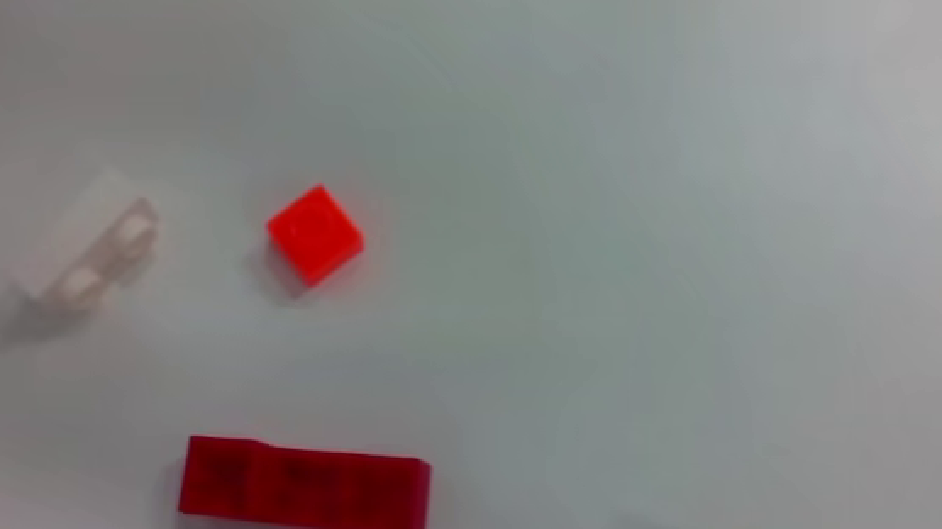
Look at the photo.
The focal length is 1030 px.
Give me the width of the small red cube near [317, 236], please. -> 0.016 m.
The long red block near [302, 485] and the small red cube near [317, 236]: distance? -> 0.053 m.
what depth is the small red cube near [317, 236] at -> 0.222 m.
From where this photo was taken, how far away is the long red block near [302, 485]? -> 0.208 m.
